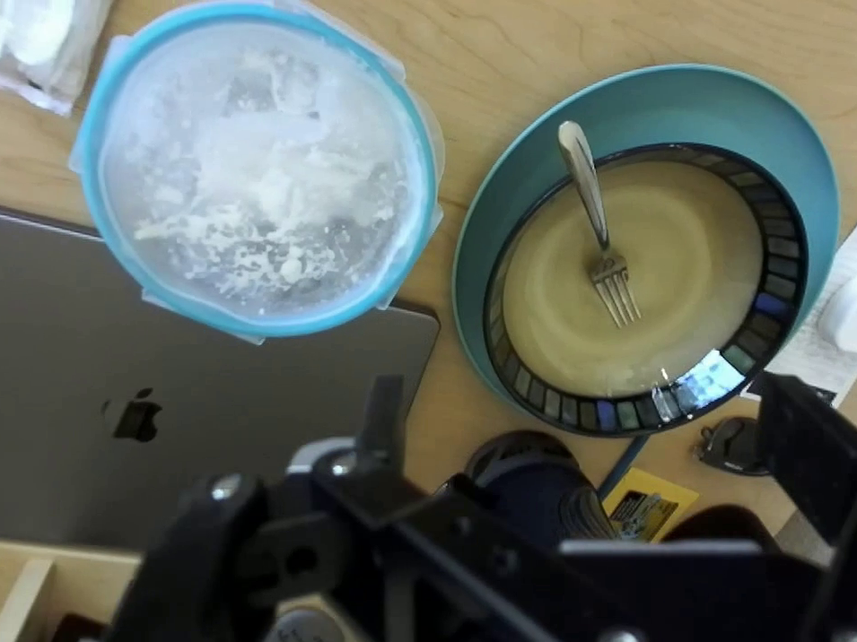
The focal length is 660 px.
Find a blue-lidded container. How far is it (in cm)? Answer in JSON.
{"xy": [261, 170], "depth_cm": 31.6}
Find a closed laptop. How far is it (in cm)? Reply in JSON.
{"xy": [11, 376], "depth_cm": 40.8}
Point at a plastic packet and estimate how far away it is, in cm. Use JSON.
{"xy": [36, 46], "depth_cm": 32.5}
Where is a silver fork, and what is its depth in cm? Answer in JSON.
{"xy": [590, 194], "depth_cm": 35.9}
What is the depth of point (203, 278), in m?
0.333
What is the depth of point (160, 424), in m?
0.441
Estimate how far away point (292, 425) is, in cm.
45.6
